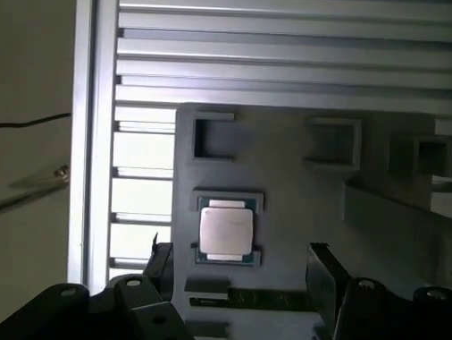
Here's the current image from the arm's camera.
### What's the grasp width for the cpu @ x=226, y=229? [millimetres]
43 millimetres

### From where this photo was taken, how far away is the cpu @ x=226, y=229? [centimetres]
28.3 centimetres

